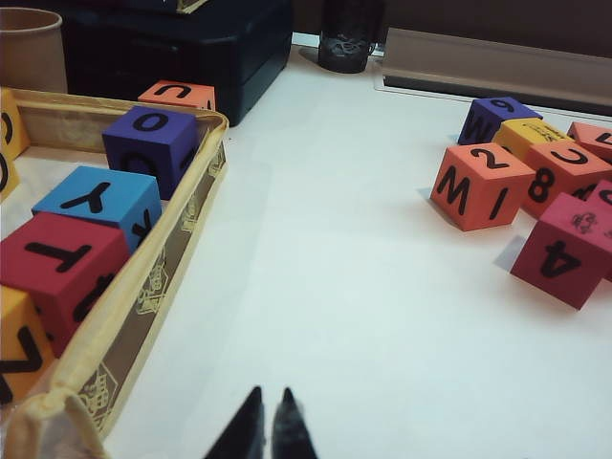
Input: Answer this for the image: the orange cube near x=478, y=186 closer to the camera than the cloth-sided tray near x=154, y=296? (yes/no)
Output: No.
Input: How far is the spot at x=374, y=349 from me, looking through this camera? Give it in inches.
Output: Roughly 9.9 inches from the viewpoint.
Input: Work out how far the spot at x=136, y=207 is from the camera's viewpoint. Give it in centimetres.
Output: It's 25.3 centimetres away.
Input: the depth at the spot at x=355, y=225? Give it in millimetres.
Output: 343 millimetres or so.
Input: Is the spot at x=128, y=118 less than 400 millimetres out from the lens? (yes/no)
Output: Yes.
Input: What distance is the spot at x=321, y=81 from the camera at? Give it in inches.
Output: Somewhere near 23.2 inches.
